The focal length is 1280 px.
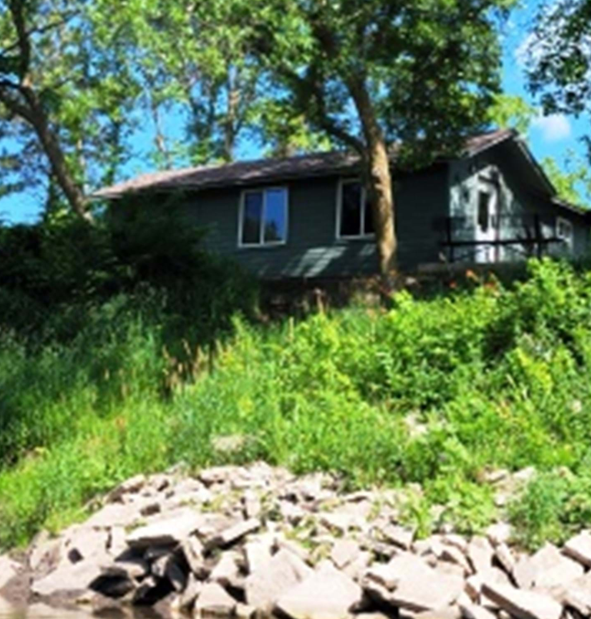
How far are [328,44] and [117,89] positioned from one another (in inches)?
556

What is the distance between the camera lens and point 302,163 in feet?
116

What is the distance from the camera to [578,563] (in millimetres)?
9710

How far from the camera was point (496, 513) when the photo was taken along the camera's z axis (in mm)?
10760

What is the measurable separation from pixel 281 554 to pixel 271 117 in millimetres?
19271

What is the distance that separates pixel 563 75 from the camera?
25008 millimetres

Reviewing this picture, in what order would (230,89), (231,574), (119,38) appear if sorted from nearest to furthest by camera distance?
(231,574), (119,38), (230,89)

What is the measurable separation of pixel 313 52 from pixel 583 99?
6072 millimetres

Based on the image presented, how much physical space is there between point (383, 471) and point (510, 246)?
23.0 meters

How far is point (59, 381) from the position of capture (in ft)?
55.4

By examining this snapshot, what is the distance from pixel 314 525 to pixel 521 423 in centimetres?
291

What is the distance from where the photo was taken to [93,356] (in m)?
18.3

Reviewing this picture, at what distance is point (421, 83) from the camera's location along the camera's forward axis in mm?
25735

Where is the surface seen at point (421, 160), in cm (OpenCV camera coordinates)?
(271, -320, 2754)

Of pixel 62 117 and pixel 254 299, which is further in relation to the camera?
pixel 62 117

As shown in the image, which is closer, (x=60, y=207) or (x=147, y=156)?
(x=60, y=207)

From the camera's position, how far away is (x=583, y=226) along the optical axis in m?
41.4

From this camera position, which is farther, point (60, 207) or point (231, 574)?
point (60, 207)

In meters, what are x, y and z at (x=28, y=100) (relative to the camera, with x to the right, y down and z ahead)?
(-6.25, -4.90, 29.91)

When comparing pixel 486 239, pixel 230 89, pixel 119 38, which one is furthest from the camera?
pixel 230 89

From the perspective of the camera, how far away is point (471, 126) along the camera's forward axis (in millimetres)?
27171

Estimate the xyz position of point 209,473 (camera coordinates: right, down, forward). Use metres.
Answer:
(-0.83, 1.57, 12.25)

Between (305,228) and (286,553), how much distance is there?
24634 millimetres
